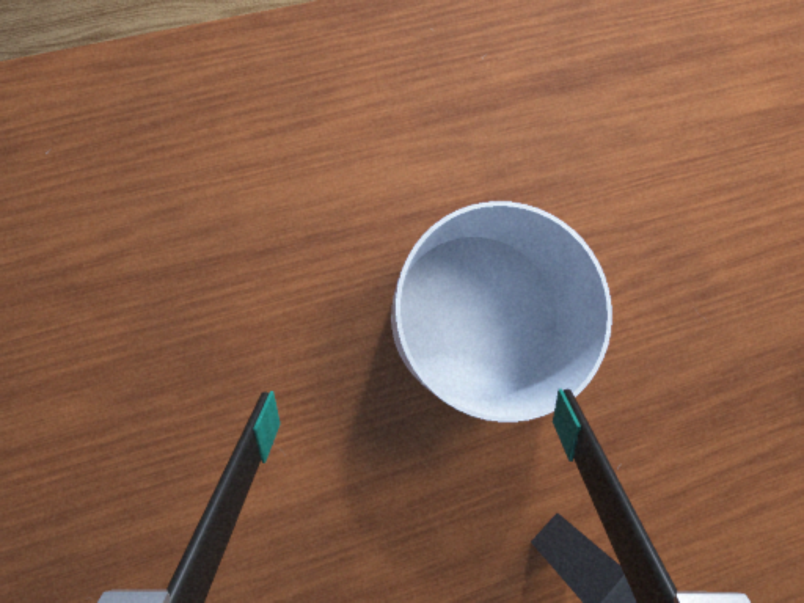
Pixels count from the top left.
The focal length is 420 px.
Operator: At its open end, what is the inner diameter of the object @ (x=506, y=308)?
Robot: 10 cm
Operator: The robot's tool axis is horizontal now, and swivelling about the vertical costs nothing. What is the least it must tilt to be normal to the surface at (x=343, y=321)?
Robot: 90°
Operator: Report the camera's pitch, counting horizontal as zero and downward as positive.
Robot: 82°
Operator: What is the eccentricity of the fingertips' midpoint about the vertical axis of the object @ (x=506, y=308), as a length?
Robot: 6 cm
